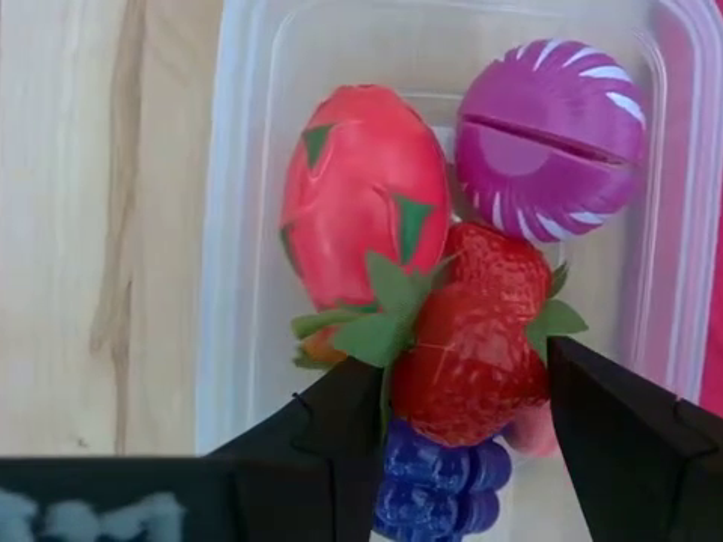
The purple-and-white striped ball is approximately 50mm in width.
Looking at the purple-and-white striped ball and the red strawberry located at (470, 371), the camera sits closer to the red strawberry.
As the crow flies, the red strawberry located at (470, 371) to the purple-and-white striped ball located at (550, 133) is 66mm.
